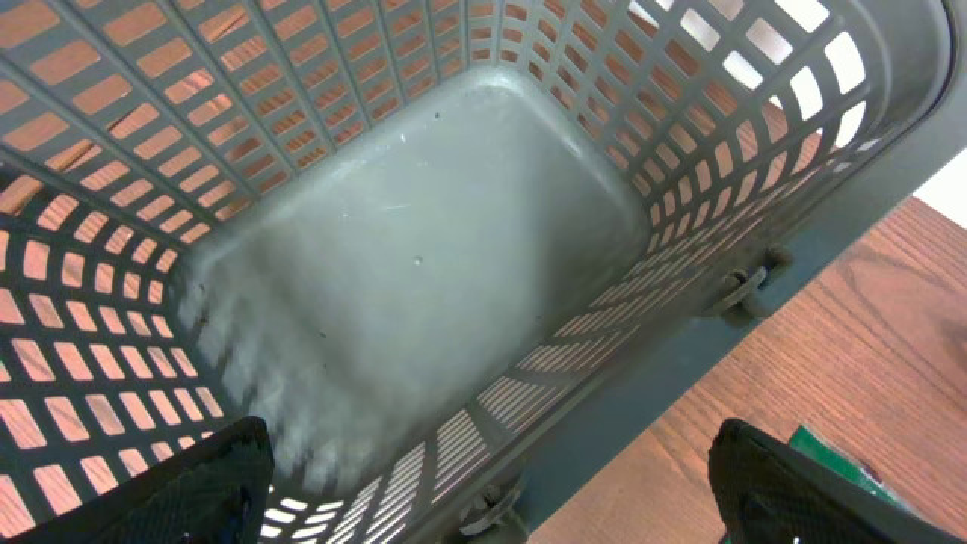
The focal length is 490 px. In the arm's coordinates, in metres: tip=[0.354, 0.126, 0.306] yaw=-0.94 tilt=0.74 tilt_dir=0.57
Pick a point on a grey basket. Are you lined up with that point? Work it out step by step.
Grey basket: pixel (532, 160)
Where the gripper would land if lowered straight down: (462, 424)
Offset right in the picture ≈ 0.055 m
Offset up in the picture ≈ 0.218 m
Picture right, in the arm's axes = (cos(yaw), sin(yaw)) = (cos(-0.94), sin(-0.94)) = (0.590, -0.808)
Picture up, in the arm's axes = (-sin(yaw), cos(yaw)) = (0.808, 0.590)
Move = offset right · picture right + offset up · picture up = 0.055 · (0.590, -0.808) + 0.218 · (0.808, 0.590) = (0.209, 0.084) m
New position = tip + move = (0.354, 0.126) + (0.209, 0.084) = (0.563, 0.210) m
Length of the move = √(0.209² + 0.084²) = 0.225 m
Lined up (within 0.02 m)? 0.225 ≥ 0.02, so no
